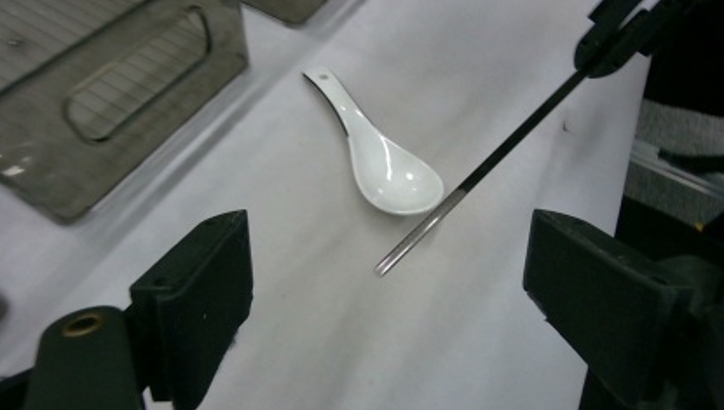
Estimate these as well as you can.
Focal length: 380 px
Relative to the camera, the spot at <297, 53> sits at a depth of 267mm.
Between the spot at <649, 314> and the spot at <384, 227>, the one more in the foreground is the spot at <649, 314>.
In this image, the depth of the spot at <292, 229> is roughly 201mm.
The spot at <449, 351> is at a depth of 179mm.
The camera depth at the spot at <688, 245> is 301mm.
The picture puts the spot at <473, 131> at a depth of 249mm.
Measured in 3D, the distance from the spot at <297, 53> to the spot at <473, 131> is 134mm.
